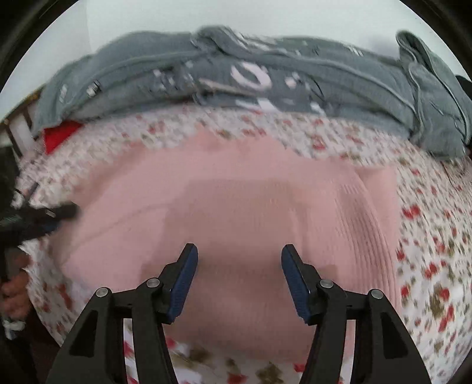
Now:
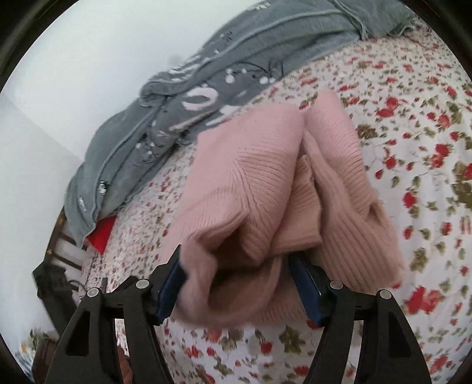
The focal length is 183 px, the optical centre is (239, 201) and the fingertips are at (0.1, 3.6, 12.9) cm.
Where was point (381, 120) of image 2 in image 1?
[403, 218]
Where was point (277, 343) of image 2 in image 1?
[252, 378]
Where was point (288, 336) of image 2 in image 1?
[268, 373]
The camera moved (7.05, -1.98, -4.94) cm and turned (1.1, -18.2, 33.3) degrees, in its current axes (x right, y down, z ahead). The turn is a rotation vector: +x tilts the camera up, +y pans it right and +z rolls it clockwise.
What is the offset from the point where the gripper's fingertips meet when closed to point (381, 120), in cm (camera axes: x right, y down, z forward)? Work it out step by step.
Match in image 1: (403, 218)
Lens distortion: too large to triangulate
Estimated depth ≈ 13.9 cm
Right of the camera ≈ 15.6 cm
Down from the camera ≈ -8.8 cm
From the fingertips = (right, down, depth) − fingertips = (15.6, -8.8, 13.9) − (0.1, 3.6, 12.9) = (15.5, -12.4, 1.0) cm
Would the fingertips close on that exact spot? no
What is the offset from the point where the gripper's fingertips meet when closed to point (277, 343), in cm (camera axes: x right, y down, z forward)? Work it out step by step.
Match in image 1: (252, 378)
Lens distortion: too large to triangulate
Estimated depth ≈ 11.4 cm
Right of the camera ≈ 3.2 cm
Down from the camera ≈ 11.7 cm
From the fingertips = (right, down, depth) − fingertips = (3.2, 11.7, 11.4) − (0.1, 3.6, 12.9) = (3.1, 8.1, -1.5) cm
Would the fingertips close on that exact spot? no
